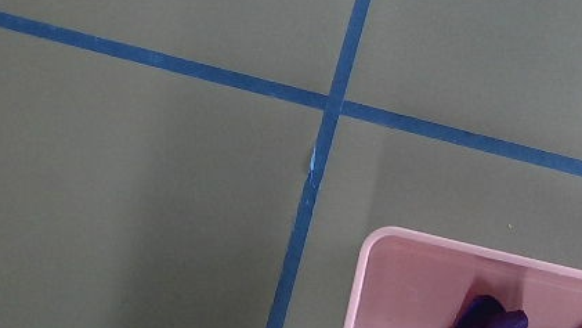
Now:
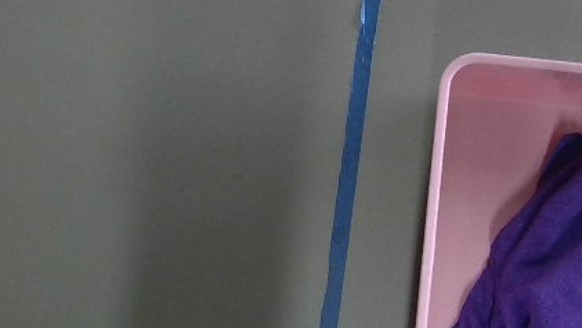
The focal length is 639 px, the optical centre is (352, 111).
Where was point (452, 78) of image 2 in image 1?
[372, 244]
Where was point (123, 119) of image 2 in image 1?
[79, 229]
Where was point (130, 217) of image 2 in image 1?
[69, 324]
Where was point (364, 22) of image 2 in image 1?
[312, 169]
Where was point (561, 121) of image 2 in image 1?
[477, 279]
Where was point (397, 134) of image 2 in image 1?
[329, 275]
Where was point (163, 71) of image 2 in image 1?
[124, 189]
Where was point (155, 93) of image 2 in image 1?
[113, 208]
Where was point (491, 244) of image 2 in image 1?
out of view
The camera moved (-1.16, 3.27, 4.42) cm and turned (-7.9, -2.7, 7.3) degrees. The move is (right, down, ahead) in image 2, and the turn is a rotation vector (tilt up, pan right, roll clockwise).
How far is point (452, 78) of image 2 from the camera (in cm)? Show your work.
Match in image 1: (372, 244)
Lens distortion: small
With the camera's turn undone = (372, 244) rotated by (7.9, 2.7, -7.3) degrees = (412, 149)
Disparity in y = 149 − 78 = 71 px
Pixels from centre = 149 − 111 = 38 px
Depth = (focal length × move down − pixels from centre × move ahead) / disparity = (639 × 3.27 − 38 × 4.42) / 71 = (2089.53 − 167.96) / 71 = 1921.57 / 71 = 27.1 cm
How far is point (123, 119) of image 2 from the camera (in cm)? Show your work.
Match in image 1: (79, 229)
Lens distortion: small
With the camera's turn undone = (79, 229) rotated by (7.9, 2.7, -7.3) degrees = (130, 169)
Disparity in y = 169 − 119 = 50 px
Pixels from centre = 169 − 111 = 58 px
Depth = (focal length × move down − pixels from centre × move ahead) / disparity = (639 × 3.27 − 58 × 4.42) / 50 = (2089.53 − 256.36) / 50 = 1833.17 / 50 = 36.7 cm
